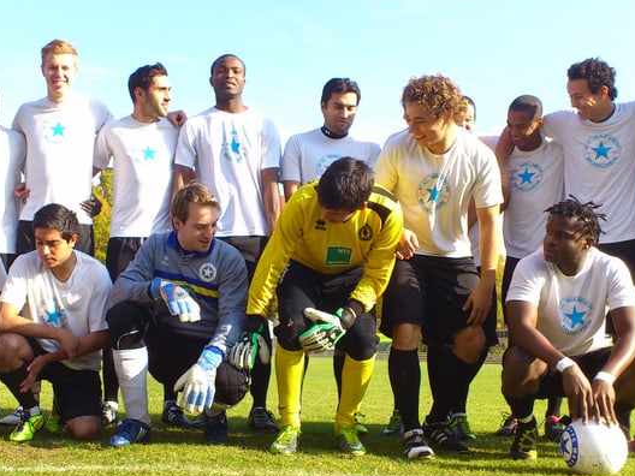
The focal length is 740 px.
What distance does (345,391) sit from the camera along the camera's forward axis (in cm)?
523

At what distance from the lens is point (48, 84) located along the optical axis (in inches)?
270

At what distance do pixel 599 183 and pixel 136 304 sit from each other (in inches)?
152

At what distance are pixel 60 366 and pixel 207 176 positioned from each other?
6.67 feet

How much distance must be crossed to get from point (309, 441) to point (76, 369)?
188cm

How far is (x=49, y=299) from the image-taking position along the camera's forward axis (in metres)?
5.65

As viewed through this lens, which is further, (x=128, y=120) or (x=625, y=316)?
(x=128, y=120)

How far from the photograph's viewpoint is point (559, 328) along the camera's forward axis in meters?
5.05

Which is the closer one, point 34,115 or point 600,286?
point 600,286

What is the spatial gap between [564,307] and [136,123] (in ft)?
13.5

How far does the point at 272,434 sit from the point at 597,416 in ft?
8.24

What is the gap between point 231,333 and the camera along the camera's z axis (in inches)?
206

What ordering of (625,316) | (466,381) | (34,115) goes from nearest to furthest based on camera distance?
(625,316), (466,381), (34,115)

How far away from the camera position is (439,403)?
5679 mm

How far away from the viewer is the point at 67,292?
5.67 meters

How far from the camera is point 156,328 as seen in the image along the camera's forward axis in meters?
5.64

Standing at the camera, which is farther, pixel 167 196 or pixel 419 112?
pixel 167 196

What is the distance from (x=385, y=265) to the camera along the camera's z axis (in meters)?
5.13

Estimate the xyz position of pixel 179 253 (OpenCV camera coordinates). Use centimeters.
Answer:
(-104, 11, 562)

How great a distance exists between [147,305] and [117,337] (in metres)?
0.33

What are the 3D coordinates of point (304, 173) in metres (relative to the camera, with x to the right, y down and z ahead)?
(-0.12, -0.59, 6.77)

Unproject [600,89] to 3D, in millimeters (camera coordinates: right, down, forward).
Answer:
(2360, -1238, 6067)

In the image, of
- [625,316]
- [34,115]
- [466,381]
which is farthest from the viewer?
[34,115]
